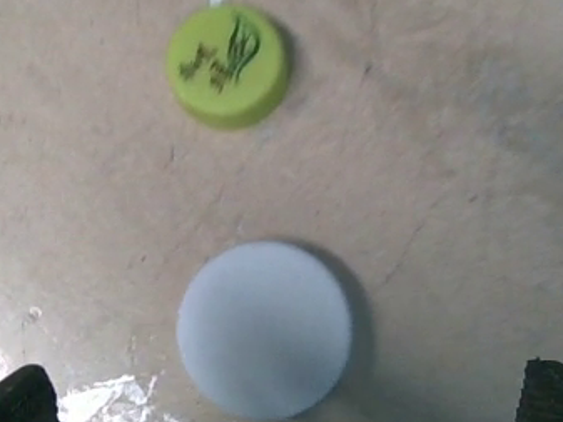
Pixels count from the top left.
To line up with the yellow-green cap at pixel [229, 62], should the gripper slide right or left?
left
Down or up — which way should the gripper shift in the frame to approach the yellow-green cap at pixel [229, 62]?
up
